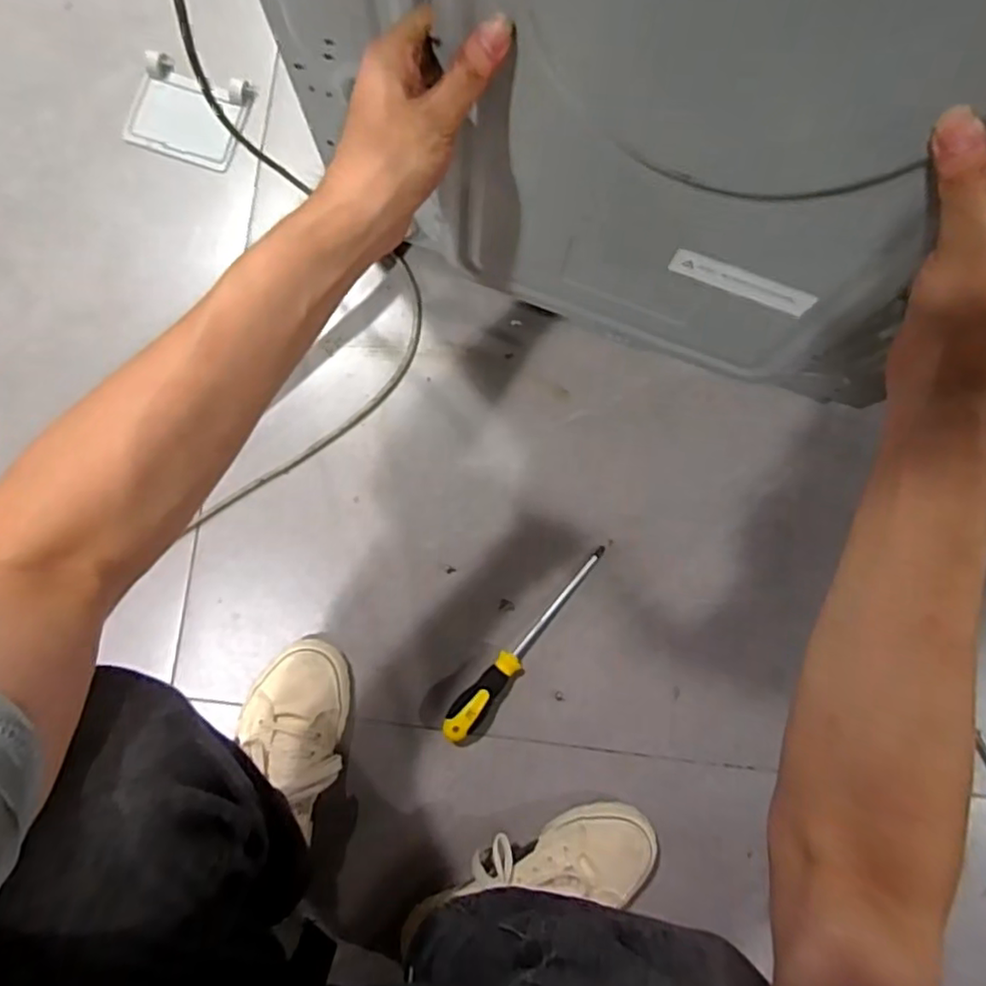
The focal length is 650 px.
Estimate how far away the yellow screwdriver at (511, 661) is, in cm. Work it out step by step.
Edge pixels: (596, 547), (459, 745)
Real span across the view: about 25.2 cm
Span in the image = sqrt((596 - 459)^2 + (745 - 547)^2) = 241 px
Depth = focal length * real span / span in the image = 650 * 25.2 / 241 = 68.0 cm
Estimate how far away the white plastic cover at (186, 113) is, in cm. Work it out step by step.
Edge pixels: (137, 94), (241, 128)
Real span across the view: about 12.4 cm
Span in the image = sqrt((241 - 137)^2 + (128 - 94)^2) = 109 px
Depth = focal length * real span / span in the image = 650 * 12.4 / 109 = 73.9 cm
